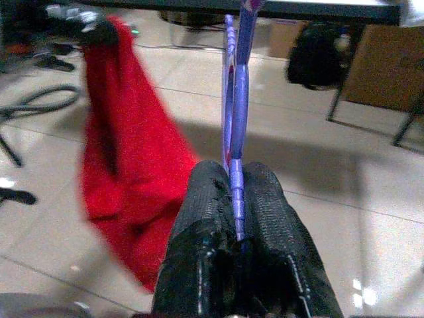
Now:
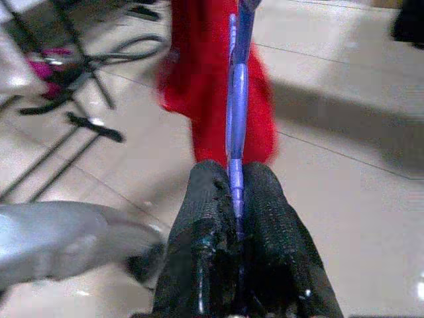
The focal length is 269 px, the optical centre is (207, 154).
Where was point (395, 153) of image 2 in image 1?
[309, 178]
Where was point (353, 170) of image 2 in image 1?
hidden
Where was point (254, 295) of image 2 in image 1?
on the gripper
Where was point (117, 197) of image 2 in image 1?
[30, 272]
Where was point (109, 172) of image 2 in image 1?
[18, 242]
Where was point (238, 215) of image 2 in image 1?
on the gripper
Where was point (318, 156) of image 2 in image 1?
hidden
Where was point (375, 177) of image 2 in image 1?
[297, 202]
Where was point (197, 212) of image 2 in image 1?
on the gripper
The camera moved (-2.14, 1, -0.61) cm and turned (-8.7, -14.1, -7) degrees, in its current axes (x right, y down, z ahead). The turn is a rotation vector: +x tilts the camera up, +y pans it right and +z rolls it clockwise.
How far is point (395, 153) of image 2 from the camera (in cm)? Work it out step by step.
Same point in image 1: (309, 178)
Lens distortion: small
Corrected for the turn = (309, 178) rotated by (8.7, 14.1, 7) degrees = (392, 156)
Disparity in x = 392 - 395 = -3 px, too small to triangulate
Depth ≈ 95.4 cm
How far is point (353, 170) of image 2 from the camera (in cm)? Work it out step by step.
Same point in image 1: hidden, so can't triangulate
Depth ≈ 94.0 cm
